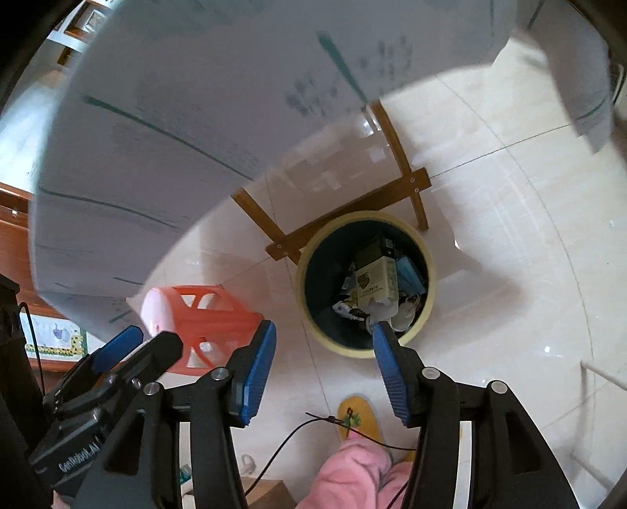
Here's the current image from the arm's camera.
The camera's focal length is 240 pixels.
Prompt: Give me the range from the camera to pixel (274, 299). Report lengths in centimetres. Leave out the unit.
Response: 79.6

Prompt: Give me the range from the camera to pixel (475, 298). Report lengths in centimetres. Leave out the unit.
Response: 51.7

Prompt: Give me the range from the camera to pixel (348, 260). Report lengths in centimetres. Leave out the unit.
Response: 53.6

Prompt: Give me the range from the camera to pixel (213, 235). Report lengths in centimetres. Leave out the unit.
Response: 99.0

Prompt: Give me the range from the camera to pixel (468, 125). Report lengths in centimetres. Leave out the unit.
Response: 57.8

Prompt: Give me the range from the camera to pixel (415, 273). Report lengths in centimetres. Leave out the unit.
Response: 46.5

